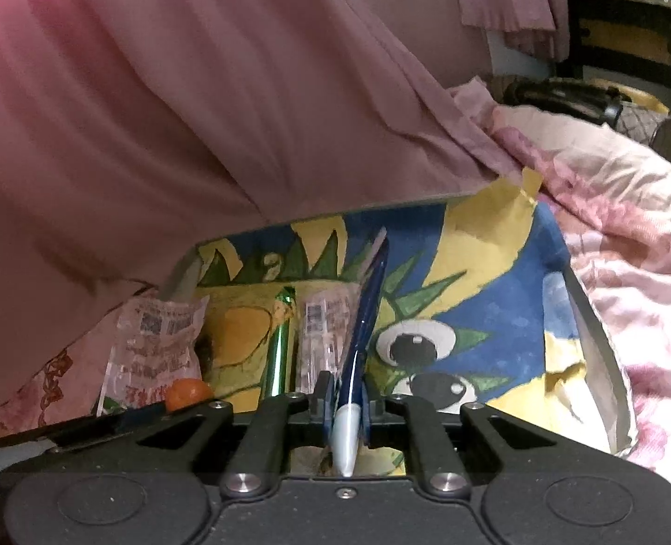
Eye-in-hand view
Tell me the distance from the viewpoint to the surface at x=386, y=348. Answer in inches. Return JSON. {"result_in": 9.2}
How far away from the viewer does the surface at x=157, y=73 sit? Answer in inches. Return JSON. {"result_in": 12.6}
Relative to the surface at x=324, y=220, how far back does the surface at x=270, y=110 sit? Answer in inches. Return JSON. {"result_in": 3.3}
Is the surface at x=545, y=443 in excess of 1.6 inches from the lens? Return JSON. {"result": true}
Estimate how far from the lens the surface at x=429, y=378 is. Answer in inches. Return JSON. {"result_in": 8.0}
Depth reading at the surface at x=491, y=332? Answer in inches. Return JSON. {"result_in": 8.5}
